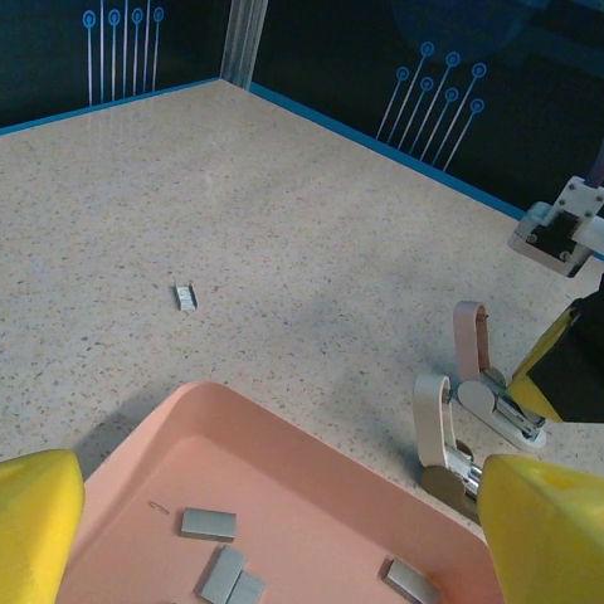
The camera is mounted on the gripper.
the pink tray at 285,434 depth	26 centimeters
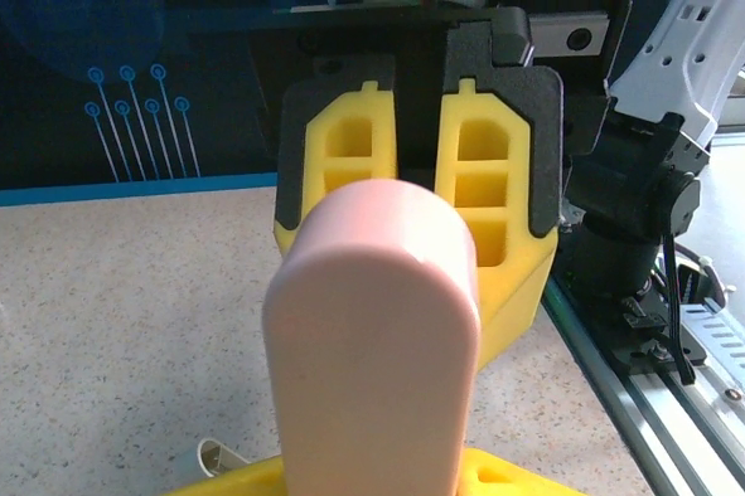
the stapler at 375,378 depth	5 centimeters
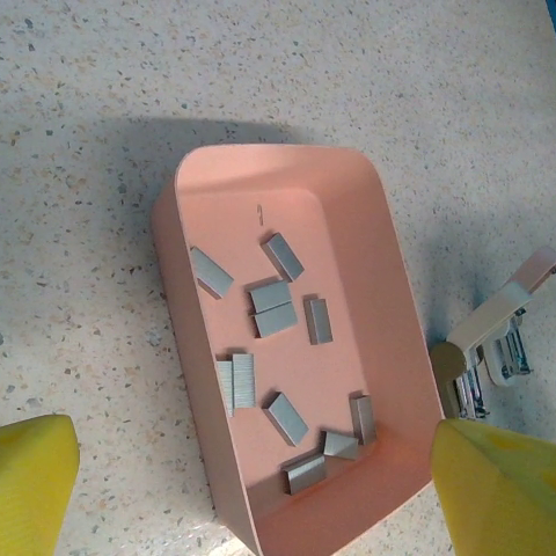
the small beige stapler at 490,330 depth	28 centimeters
